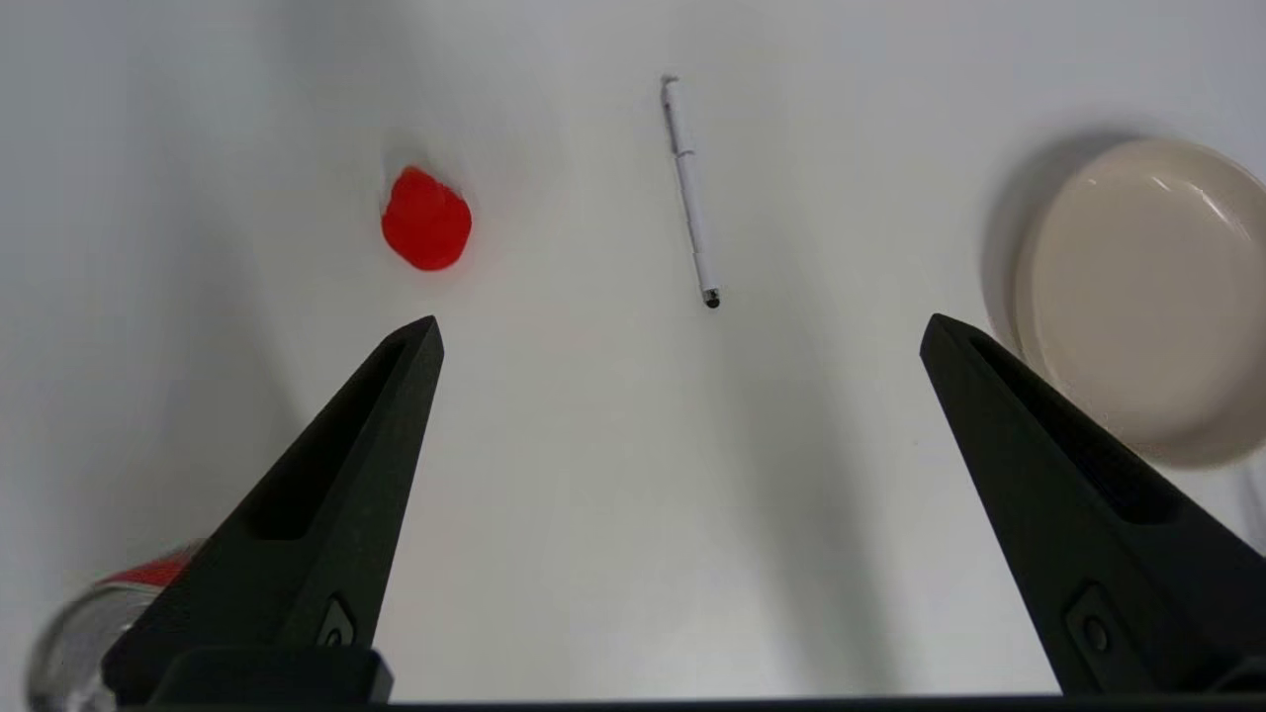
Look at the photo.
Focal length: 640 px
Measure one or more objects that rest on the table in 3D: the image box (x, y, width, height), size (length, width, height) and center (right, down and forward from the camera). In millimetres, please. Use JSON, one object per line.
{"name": "red object", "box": [381, 166, 91, 105], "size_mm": [42, 42, 41], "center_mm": [-108, -69, 342]}

